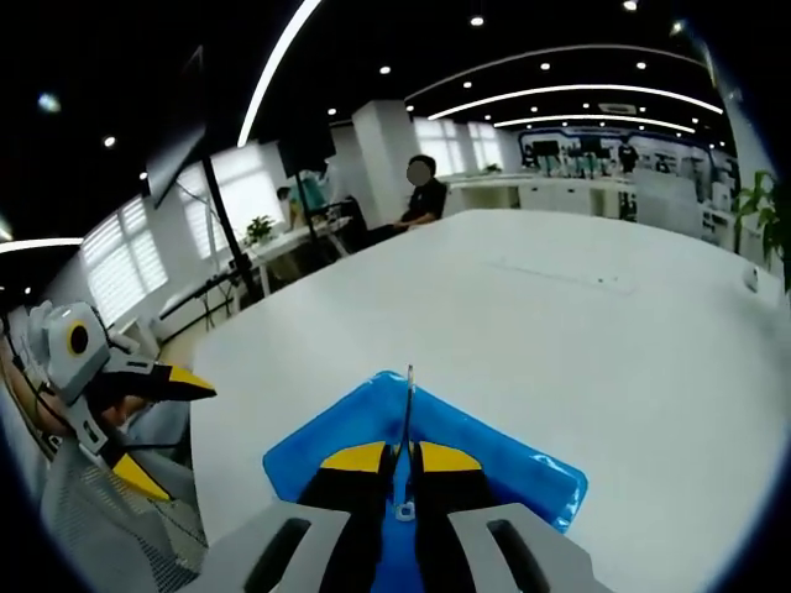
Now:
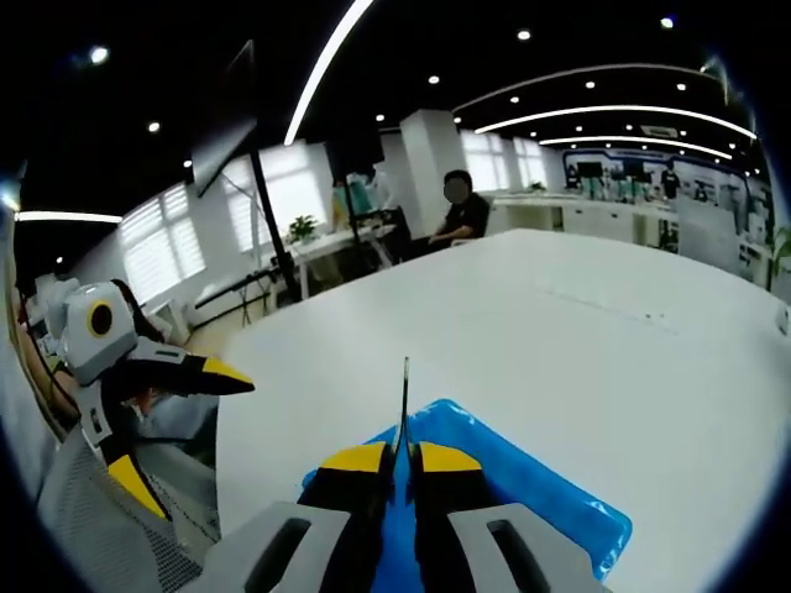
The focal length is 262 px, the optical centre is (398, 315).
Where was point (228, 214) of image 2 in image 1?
[185, 222]
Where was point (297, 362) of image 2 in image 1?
[261, 360]
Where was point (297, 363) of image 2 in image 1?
[261, 361]
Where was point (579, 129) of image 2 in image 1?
[534, 109]
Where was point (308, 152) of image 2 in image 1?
[261, 152]
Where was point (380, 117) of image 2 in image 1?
[331, 111]
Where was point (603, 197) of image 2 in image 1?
[561, 174]
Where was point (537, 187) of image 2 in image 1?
[492, 168]
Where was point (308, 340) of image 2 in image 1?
[270, 337]
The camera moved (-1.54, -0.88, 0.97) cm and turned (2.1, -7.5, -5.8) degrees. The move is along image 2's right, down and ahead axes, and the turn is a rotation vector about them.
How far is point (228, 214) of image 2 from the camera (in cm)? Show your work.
Same point in image 1: (185, 222)
Lens distortion: too large to triangulate
Depth by eye ≈ 320.8 cm
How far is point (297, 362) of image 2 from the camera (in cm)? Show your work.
Same point in image 1: (261, 360)
Lens distortion: too large to triangulate
Depth by eye ≈ 38.4 cm
